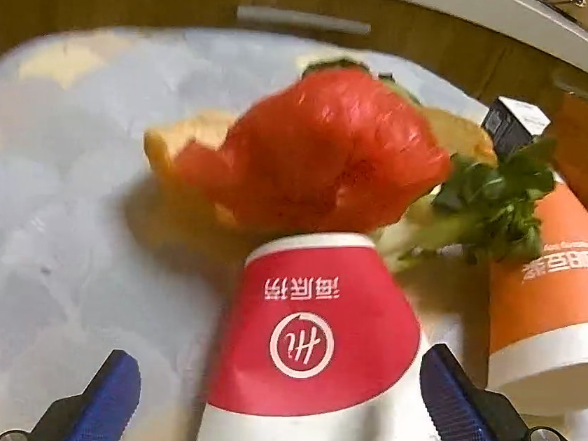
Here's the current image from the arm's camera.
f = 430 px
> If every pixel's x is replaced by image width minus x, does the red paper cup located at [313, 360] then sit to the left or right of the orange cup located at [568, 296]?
Right.
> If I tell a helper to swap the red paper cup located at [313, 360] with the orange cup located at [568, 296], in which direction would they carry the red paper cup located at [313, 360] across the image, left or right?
Right.
